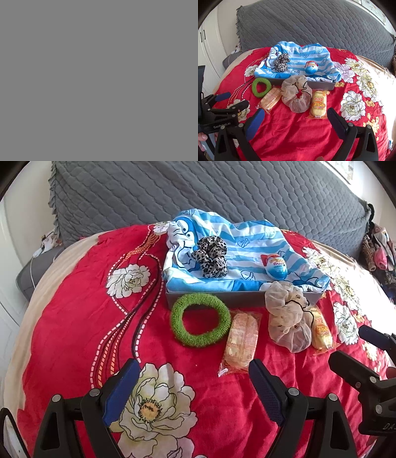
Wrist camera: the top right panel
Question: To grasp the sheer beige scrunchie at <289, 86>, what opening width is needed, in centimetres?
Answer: about 8.2 centimetres

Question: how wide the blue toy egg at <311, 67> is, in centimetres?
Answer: about 5.3 centimetres

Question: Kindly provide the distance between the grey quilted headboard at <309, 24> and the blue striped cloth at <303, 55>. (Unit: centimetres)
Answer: about 34.4 centimetres

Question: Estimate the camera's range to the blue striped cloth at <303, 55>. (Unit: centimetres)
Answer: about 38.0 centimetres

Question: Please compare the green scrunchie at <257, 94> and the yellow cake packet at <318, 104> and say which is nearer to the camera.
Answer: the yellow cake packet

